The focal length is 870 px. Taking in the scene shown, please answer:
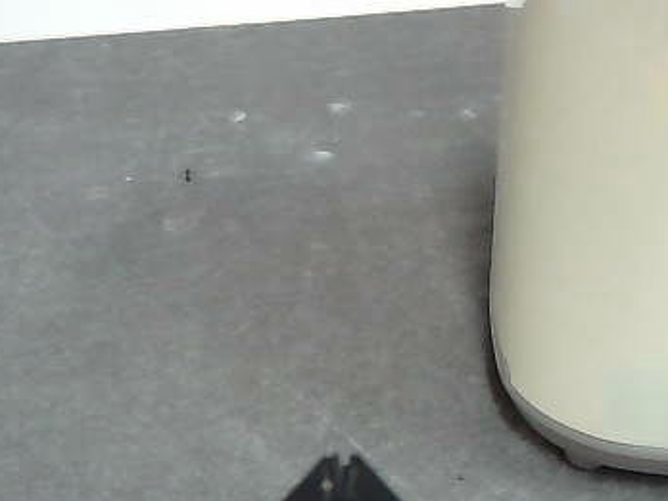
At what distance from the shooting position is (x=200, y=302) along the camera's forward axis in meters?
0.372

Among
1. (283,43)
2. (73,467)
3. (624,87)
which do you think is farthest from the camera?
(283,43)

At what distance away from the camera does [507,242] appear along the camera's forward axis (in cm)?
26.4

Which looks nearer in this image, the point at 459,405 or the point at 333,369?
the point at 459,405

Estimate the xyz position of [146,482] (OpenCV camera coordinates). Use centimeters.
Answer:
(-6.1, 7.6, 28.1)

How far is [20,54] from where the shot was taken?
686 mm

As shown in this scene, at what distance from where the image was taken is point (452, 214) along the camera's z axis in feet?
1.400

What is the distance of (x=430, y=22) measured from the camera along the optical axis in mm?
695

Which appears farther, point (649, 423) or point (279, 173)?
point (279, 173)

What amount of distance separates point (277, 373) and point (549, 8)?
172 millimetres

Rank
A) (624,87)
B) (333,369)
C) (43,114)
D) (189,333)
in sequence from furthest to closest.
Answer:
(43,114)
(189,333)
(333,369)
(624,87)

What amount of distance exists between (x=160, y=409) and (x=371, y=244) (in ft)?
0.449

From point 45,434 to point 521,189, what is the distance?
18.4 centimetres

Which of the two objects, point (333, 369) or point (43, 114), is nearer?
point (333, 369)

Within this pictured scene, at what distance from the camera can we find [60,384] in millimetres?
329

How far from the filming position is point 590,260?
227 mm

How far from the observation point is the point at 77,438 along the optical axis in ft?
0.990

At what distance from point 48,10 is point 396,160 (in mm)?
368

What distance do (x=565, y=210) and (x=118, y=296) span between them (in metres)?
0.220

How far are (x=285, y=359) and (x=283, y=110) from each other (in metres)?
0.258

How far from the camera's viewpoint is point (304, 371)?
0.327 meters

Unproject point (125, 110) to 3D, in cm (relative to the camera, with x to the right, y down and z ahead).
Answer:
(-13.4, -9.0, 57.3)

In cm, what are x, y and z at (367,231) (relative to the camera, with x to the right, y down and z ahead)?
(1.6, -0.9, 41.7)
